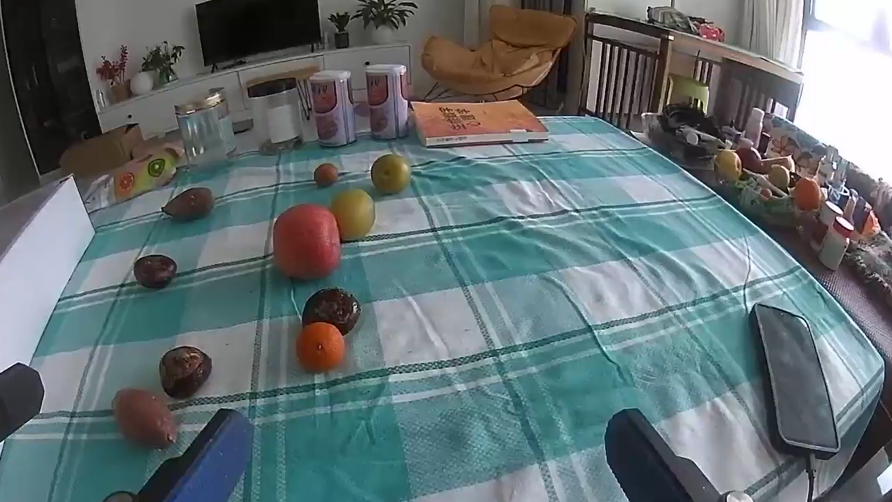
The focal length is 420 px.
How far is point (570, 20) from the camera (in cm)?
187.5
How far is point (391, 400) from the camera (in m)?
0.27
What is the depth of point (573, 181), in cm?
51.7
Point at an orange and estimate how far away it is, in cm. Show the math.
Pixel: (320, 345)
Edge pixels: (320, 322), (320, 373)
Span in the image = 373 - 322 = 51 px
Actual span ≈ 3.6 cm
Depth = focal length * actual span / span in the image = 420 * 3.6 / 51 = 29.6 cm
